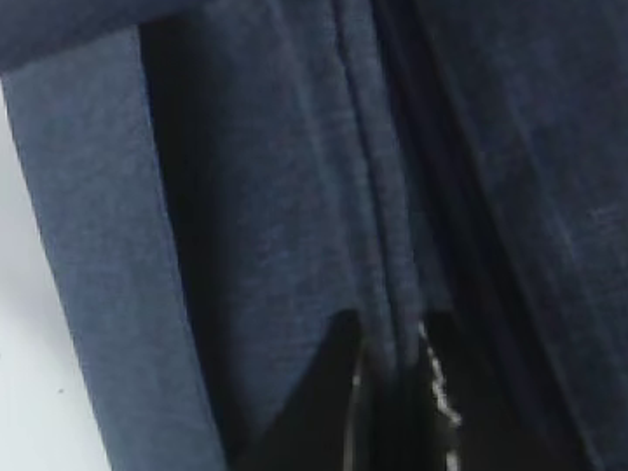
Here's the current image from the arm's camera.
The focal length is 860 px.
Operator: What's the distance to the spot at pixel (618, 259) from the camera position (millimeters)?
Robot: 111 millimeters
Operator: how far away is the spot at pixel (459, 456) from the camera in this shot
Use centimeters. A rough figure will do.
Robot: 8 centimeters
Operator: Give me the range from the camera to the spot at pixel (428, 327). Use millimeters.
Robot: 109 millimeters
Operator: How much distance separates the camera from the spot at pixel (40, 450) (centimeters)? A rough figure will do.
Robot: 29 centimeters
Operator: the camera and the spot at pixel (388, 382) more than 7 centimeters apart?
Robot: yes
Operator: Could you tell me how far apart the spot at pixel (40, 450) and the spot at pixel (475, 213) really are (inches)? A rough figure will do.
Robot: 9 inches
